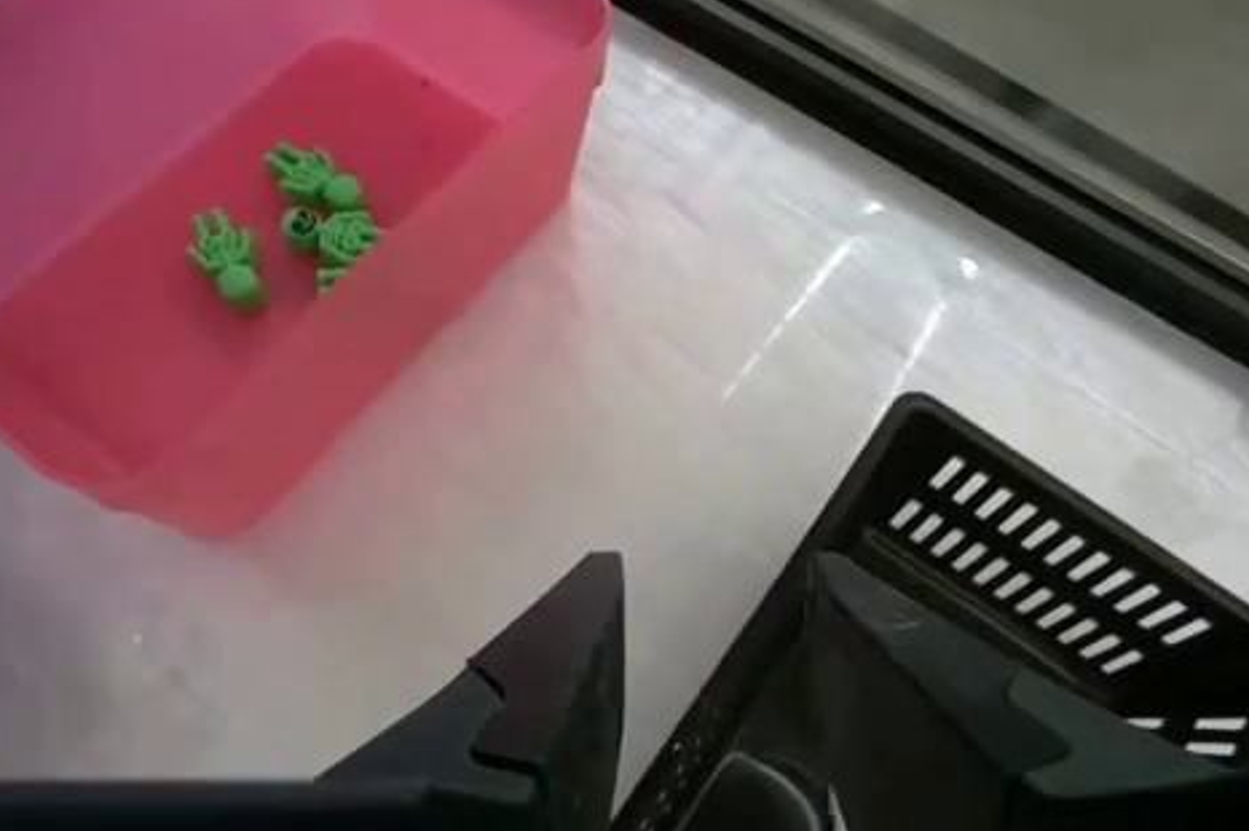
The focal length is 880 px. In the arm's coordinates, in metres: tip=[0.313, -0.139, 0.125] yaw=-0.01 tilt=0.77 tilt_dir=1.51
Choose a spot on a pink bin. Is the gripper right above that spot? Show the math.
Pink bin: at (17, 162)
Spot straight below the gripper: (683, 696)
Offset right in the picture: about -0.184 m
Offset up in the picture: about 0.144 m
Picture right, in the arm's axes = (cos(yaw), sin(yaw)) = (cos(-0.01), sin(-0.01)) = (1.000, -0.010)
Picture up, in the arm's axes = (-sin(yaw), cos(yaw)) = (0.010, 1.000)
Move = offset right * picture right + offset up * picture up = -0.184 * (1.000, -0.010) + 0.144 * (0.010, 1.000) = (-0.183, 0.146) m
Goal = tip + move = (0.313, -0.139) + (-0.183, 0.146) = (0.130, 0.007) m
Length of the move = sqrt((-0.183)^2 + 0.146^2) = 0.234 m
Lined up (within 0.02 m)? 0.234 >= 0.02, so no
